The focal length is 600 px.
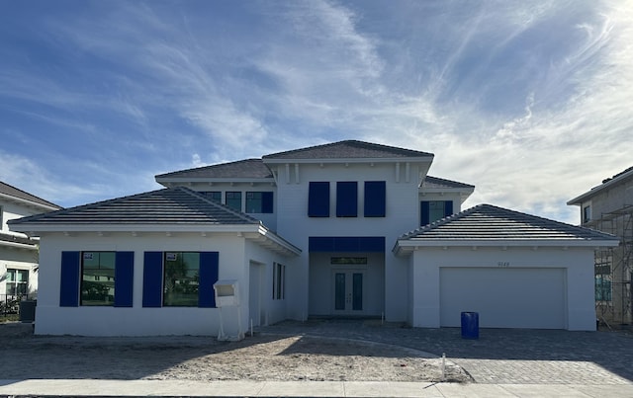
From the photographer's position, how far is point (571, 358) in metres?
14.1

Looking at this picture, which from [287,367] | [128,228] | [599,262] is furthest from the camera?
[599,262]

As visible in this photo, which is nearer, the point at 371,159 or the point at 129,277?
the point at 129,277

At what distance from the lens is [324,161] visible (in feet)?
84.1

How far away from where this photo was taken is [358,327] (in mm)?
21484

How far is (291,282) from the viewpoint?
26406mm

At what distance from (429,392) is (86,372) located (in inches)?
255

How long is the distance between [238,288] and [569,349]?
29.1 feet

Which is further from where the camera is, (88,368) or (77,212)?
(77,212)

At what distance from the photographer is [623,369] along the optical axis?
12406 millimetres

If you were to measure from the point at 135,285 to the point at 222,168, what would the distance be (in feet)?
40.8

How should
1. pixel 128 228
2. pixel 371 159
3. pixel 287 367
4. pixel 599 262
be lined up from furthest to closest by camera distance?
pixel 599 262
pixel 371 159
pixel 128 228
pixel 287 367

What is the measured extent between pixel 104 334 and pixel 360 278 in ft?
44.8

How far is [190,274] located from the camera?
1764cm

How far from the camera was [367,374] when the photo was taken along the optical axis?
38.0ft

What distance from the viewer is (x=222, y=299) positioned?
641 inches

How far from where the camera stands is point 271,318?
22.5 m

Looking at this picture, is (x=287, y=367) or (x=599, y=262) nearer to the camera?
(x=287, y=367)

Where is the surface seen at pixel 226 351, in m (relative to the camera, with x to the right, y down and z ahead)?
(-2.16, 3.68, 14.52)

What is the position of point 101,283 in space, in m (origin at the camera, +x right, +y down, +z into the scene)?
(-6.36, 2.52, 17.80)

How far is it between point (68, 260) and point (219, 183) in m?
10.7

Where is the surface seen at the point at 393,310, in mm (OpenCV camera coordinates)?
(3273, 4772, 25688)

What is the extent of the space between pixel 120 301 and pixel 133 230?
2.14 meters
